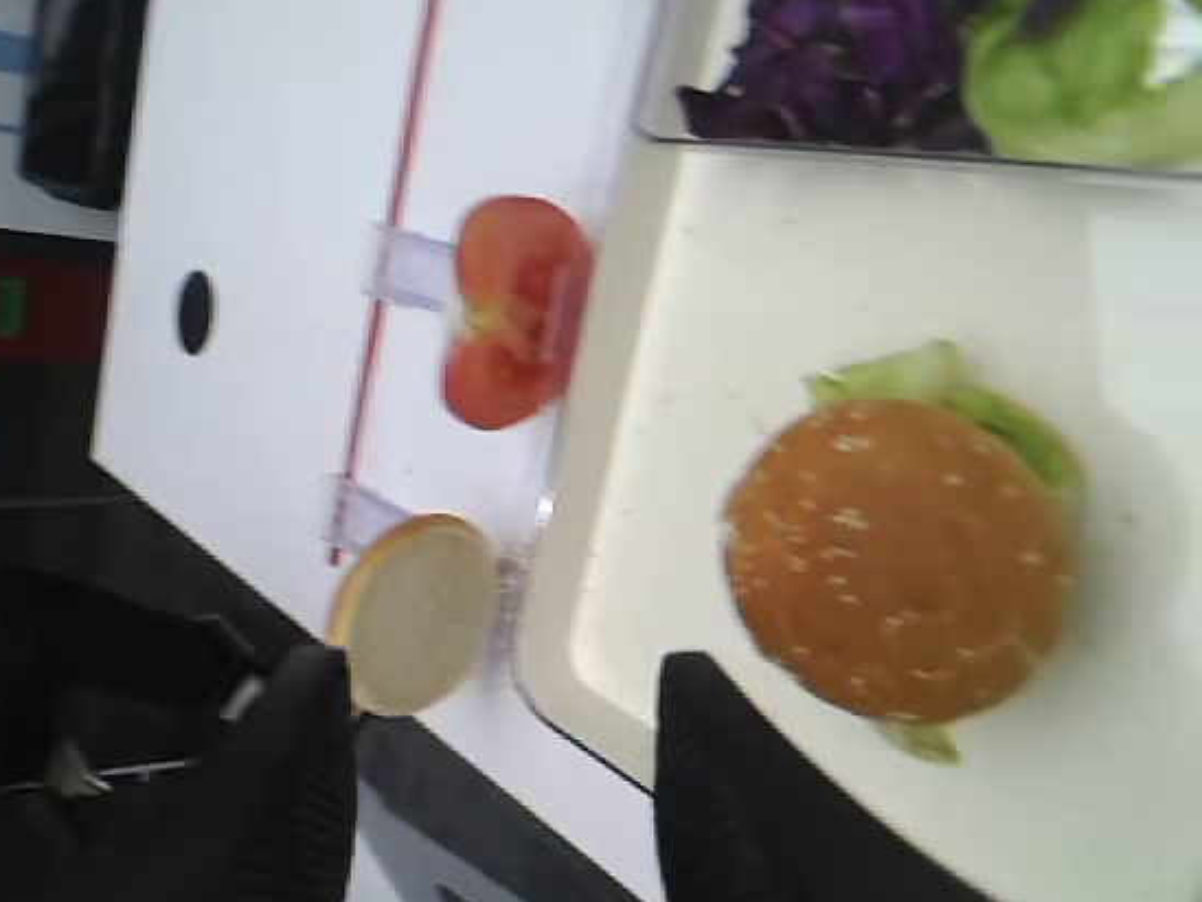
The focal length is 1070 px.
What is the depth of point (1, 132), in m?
1.451
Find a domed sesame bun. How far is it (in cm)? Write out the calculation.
Pixel: (898, 556)
Endpoints: (804, 682), (995, 439)
Size in the image = √((995 − 804)² + (682 − 439)²) = 309 px
Real size ≈ 8.3 cm
Depth = focal length × real size ÷ size in the image = 1070 × 8.3 ÷ 309 = 28.7 cm
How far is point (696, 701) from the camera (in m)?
0.102
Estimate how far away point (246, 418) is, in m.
0.678
